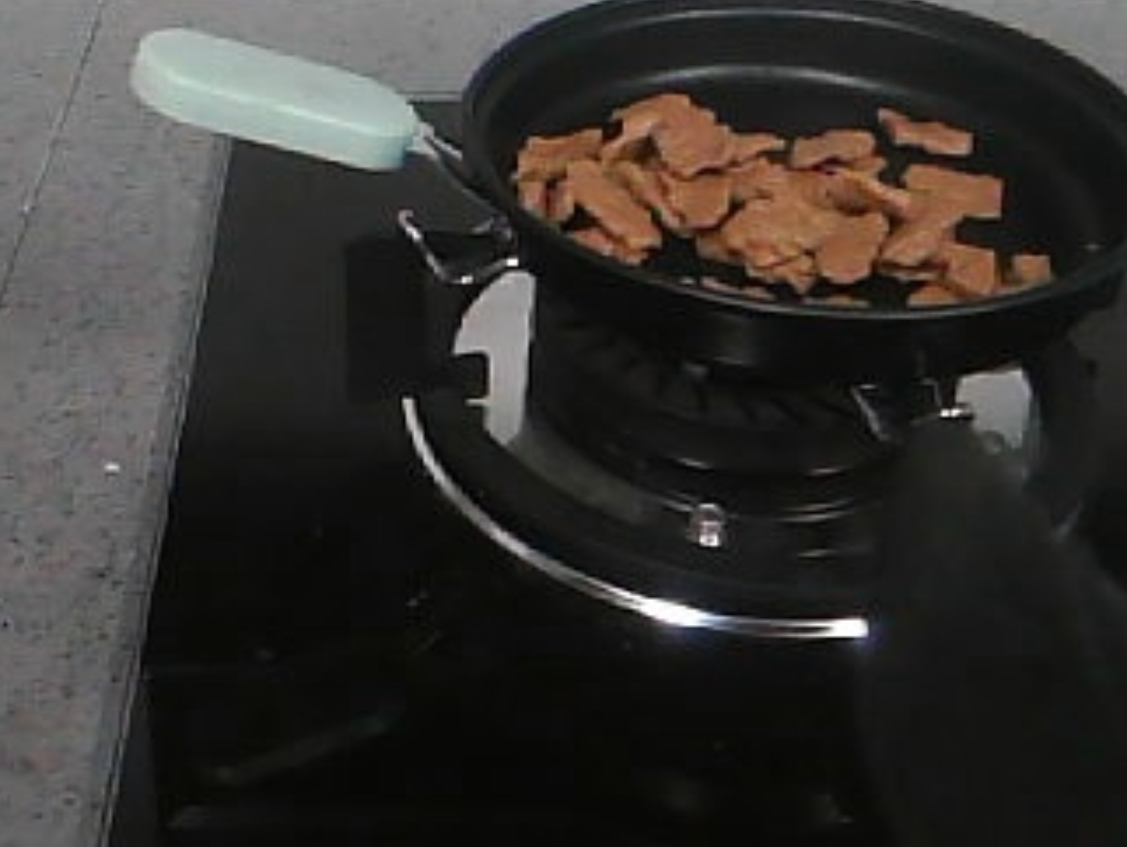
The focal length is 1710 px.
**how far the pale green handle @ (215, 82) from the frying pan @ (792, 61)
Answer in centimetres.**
approx. 18.8 centimetres

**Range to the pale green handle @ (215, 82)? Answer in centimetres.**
approx. 37.2 centimetres

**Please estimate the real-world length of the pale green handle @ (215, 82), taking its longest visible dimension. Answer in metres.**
approx. 0.066 metres

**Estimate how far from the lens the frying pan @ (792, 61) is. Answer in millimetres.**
approx. 484 millimetres

